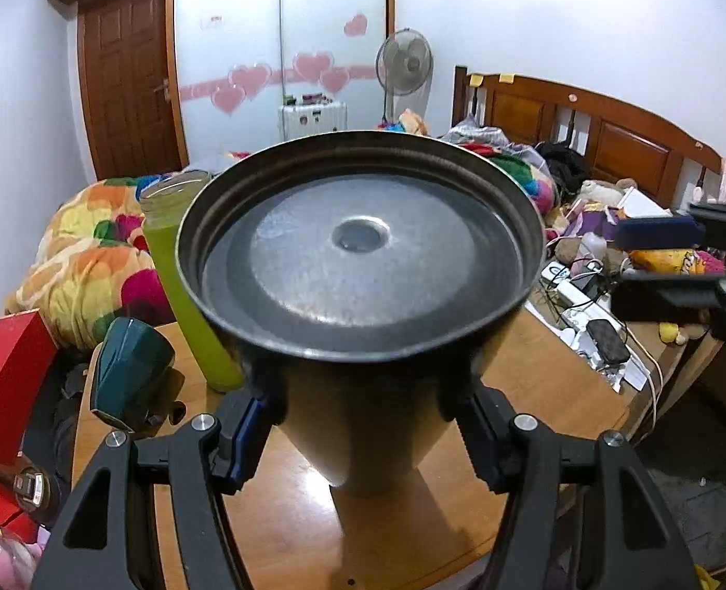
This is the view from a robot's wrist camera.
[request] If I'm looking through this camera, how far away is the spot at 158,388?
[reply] 0.258 m, roughly.
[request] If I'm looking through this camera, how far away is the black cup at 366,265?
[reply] 0.089 m, roughly.
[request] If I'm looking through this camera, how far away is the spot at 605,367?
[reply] 0.419 m, roughly.
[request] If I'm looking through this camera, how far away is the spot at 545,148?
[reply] 0.898 m, roughly.
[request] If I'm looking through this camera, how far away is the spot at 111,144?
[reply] 1.795 m, roughly.
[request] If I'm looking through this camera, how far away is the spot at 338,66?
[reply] 1.792 m, roughly.
